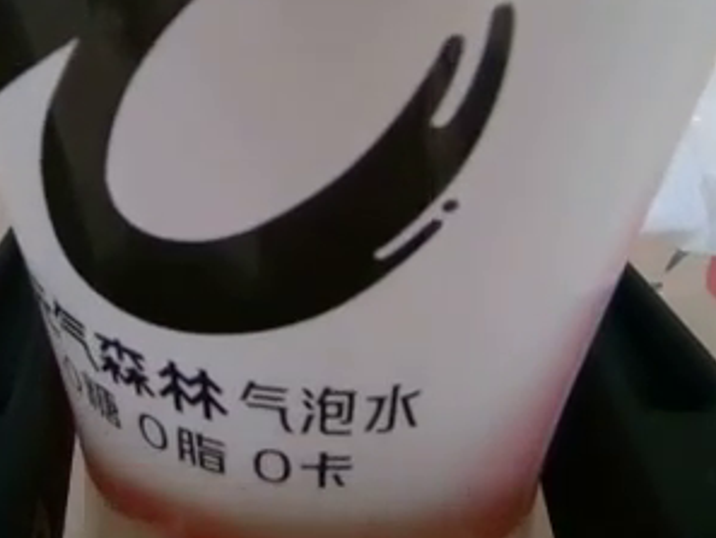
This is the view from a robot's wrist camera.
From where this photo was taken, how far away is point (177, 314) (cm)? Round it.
7cm.
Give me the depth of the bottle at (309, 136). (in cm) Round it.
I'd estimate 6cm.
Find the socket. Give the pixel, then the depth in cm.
I can't see the socket here.
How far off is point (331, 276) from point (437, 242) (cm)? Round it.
I get 1cm.
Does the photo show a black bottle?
No
